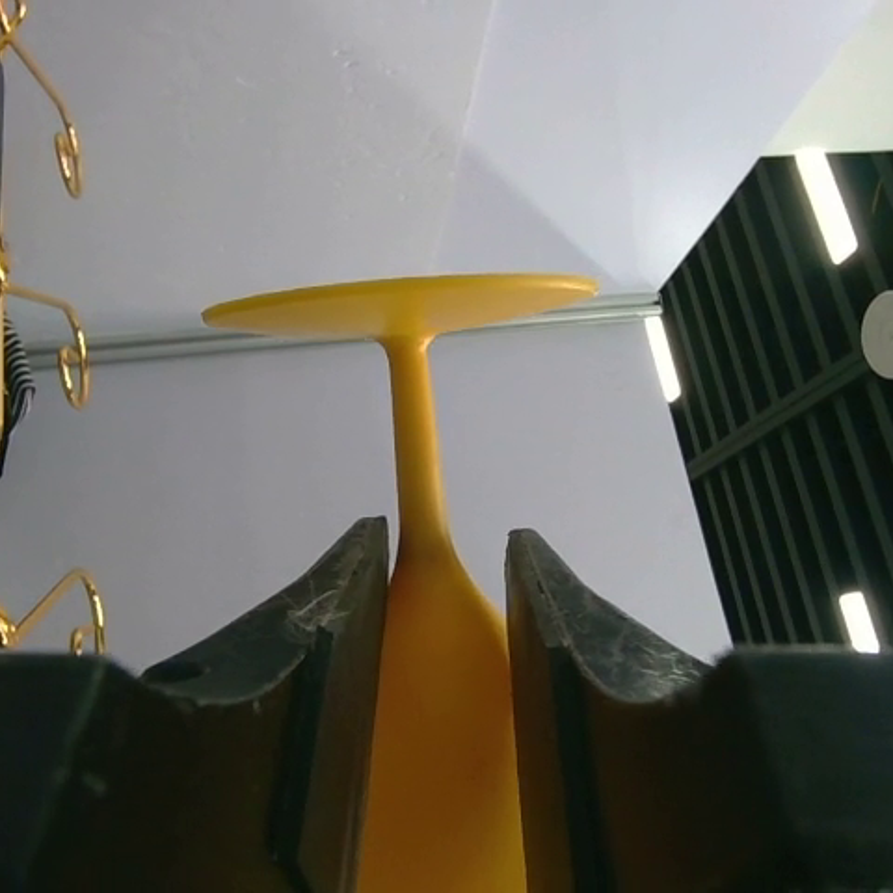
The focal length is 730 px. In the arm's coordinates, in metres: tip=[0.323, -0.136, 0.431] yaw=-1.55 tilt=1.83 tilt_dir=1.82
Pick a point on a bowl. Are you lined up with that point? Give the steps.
Bowl: at (417, 652)
Spot straight below the gripper: (406, 538)
Error right in the picture: about 0.022 m
Error up in the picture: about 0.008 m, ignoring height (the point only appears below the landing spot because of the viewpoint)
Picture right, in the arm's axes = (cos(yaw), sin(yaw)) = (cos(-1.55), sin(-1.55)) = (0.021, -1.000)
Picture up, in the arm's axes = (-sin(yaw), cos(yaw)) = (1.000, 0.021)
Move = error right * picture right + error up * picture up = 0.022 * (0.021, -1.000) + 0.008 * (1.000, 0.021) = (0.008, -0.022) m
New position = tip + move = (0.323, -0.136) + (0.008, -0.022) = (0.331, -0.158) m
Length of the move = sqrt(0.008^2 + (-0.022)^2) = 0.023 m
Lined up (within 0.02 m)? 0.023 >= 0.02, so no
